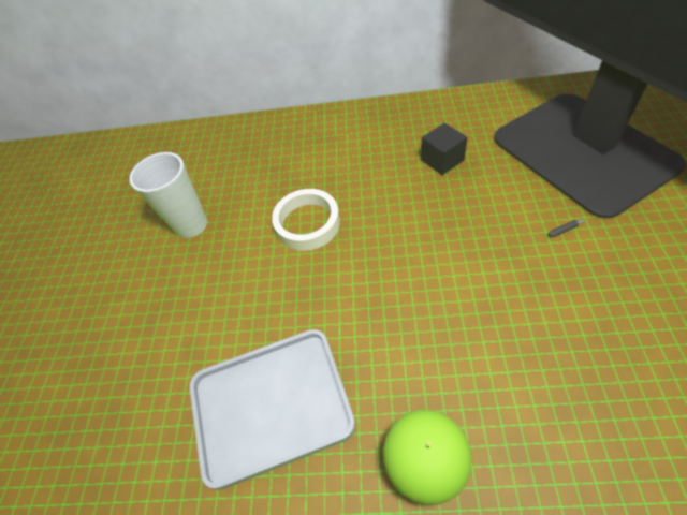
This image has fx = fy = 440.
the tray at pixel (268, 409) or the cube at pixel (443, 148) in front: the tray
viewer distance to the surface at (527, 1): 59.3 cm
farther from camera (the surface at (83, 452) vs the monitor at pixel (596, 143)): the monitor at pixel (596, 143)
